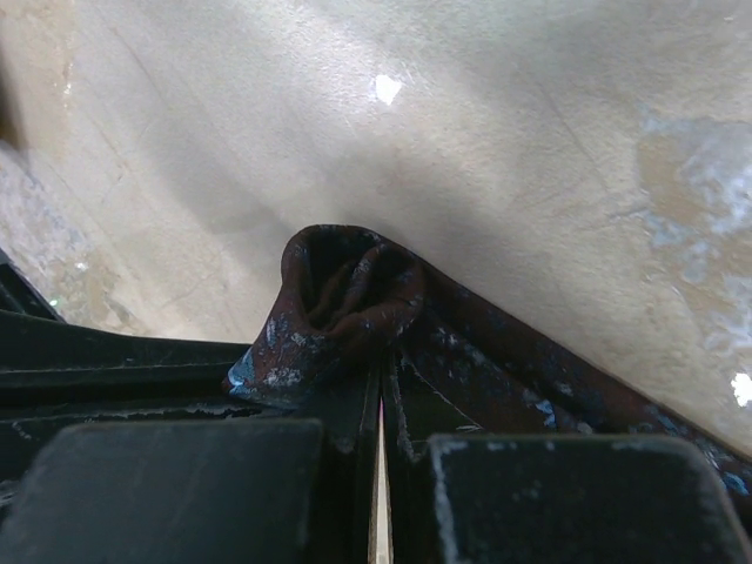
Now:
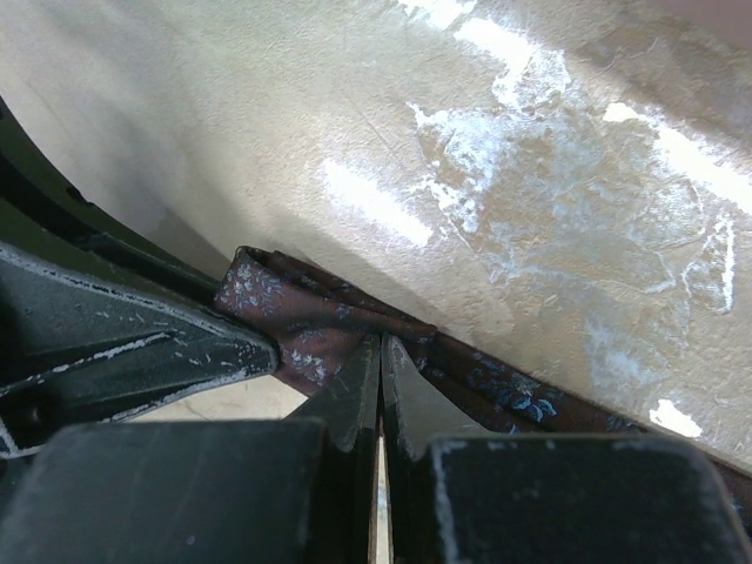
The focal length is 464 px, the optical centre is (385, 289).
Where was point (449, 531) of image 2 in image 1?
on the gripper
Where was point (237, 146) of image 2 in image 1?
[372, 132]
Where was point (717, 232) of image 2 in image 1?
out of view
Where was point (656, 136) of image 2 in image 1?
out of view
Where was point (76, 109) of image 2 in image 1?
[170, 67]
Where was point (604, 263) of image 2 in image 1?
out of view
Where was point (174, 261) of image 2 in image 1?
moved
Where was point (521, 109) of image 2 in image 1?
out of view
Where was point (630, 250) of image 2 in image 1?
out of view
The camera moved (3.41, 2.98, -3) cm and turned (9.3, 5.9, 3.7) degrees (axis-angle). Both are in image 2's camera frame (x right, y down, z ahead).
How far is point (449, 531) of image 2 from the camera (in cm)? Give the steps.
Match in image 1: it moves with the camera, so can't triangulate
Depth ≈ 3.1 cm
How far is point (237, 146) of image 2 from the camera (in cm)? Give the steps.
Match in image 1: (372, 132)
Lens distortion: small
Corrected for the turn = (372, 132) rotated by (-9.3, -5.9, -3.7) degrees = (318, 214)
Disparity in x = 318 - 237 = 81 px
Pixels from centre = 318 - 385 = -67 px
Depth = (focal length · move right - pixels from centre · move ahead) / disparity = (464 · 3.41 - (-67) · (-3)) / 81 = (1582.24 - 201) / 81 = 1381.24 / 81 = 17.1 cm
